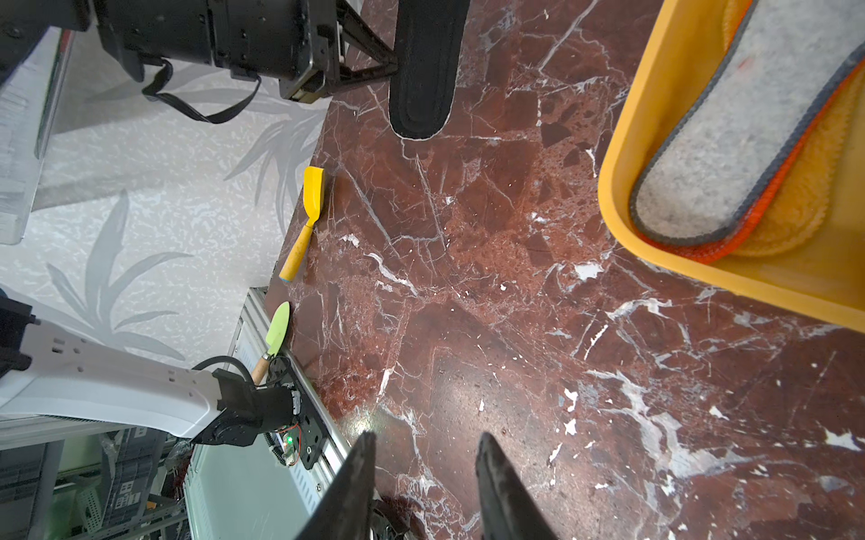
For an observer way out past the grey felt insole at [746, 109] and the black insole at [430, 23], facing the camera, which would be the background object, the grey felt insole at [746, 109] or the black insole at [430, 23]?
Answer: the grey felt insole
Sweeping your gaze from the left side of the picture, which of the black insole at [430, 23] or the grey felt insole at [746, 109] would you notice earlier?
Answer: the black insole
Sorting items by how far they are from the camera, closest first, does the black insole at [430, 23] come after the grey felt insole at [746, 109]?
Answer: yes
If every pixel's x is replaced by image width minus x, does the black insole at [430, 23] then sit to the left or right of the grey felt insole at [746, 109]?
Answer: right
